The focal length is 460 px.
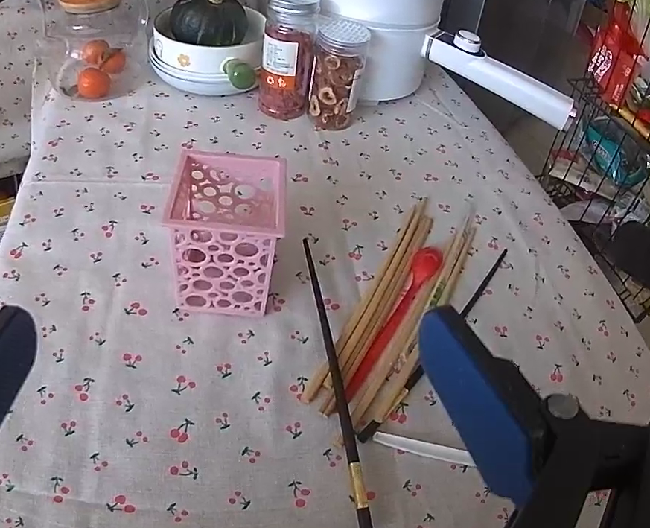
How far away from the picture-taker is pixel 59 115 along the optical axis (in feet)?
1.475

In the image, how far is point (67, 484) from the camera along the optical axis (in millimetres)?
234

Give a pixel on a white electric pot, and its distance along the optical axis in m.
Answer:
[365, 11], 0.457 m

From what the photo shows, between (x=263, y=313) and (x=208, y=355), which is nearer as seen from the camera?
(x=208, y=355)

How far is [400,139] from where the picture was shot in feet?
1.768

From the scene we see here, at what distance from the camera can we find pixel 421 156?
0.525m

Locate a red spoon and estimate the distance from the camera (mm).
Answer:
[403,309], 380 mm

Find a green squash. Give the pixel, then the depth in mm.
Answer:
[209,41], 483 mm

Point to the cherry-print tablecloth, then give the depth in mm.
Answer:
(172, 495), 251 mm

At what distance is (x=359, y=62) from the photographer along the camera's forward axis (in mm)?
470

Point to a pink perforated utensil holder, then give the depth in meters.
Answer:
[225,228], 0.269 meters

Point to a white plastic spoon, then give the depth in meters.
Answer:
(418,448), 0.302 meters

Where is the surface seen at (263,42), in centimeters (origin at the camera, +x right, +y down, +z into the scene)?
(-6.3, -24.4, 46.3)

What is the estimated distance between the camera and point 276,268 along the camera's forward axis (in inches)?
15.20

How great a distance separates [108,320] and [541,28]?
3.668ft

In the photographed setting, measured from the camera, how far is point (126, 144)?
441 millimetres

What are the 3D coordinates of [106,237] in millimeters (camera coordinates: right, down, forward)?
(-188, -20, 366)

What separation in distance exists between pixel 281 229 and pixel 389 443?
6.57 inches

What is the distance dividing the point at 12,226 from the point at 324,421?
1.050 ft

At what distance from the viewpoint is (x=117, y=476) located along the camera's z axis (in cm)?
24.8

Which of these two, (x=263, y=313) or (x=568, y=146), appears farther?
(x=568, y=146)

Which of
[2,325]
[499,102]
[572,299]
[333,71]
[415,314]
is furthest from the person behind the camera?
[499,102]

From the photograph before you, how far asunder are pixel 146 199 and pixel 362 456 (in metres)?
0.294
